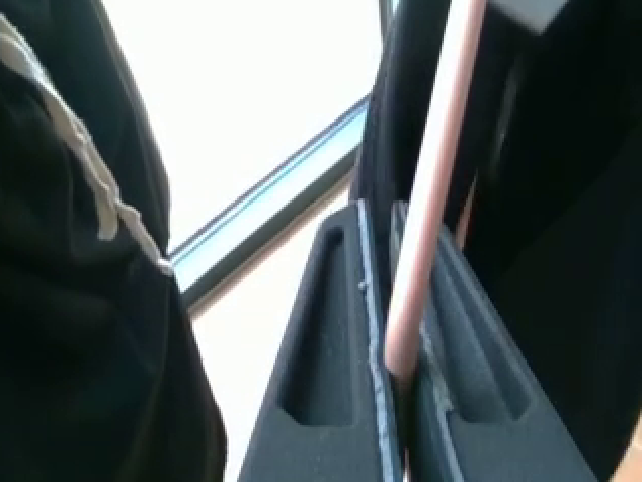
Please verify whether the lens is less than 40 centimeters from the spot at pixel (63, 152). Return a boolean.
true
